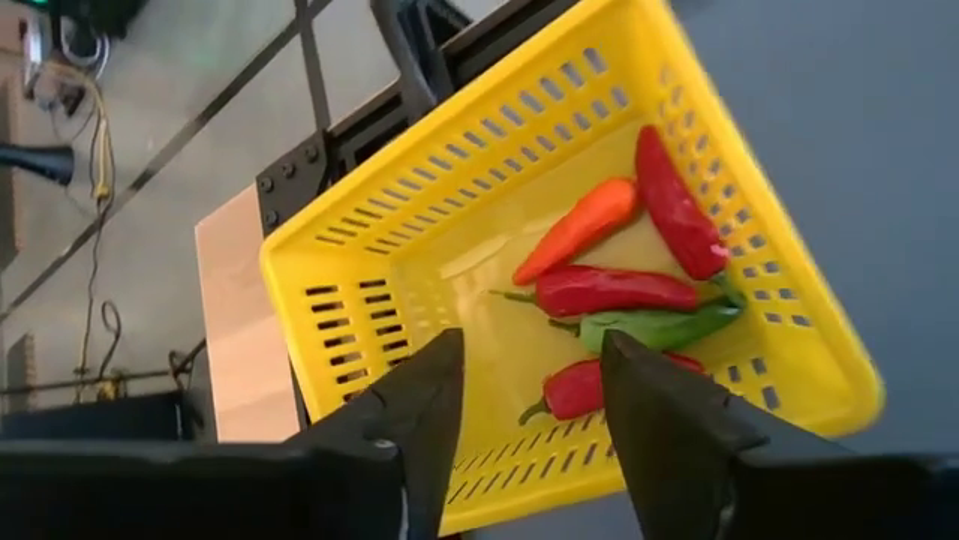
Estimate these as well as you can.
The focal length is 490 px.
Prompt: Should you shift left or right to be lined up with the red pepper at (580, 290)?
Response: Right, judging by the image.

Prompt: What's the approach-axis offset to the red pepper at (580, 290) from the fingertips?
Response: Around 6 cm to go.

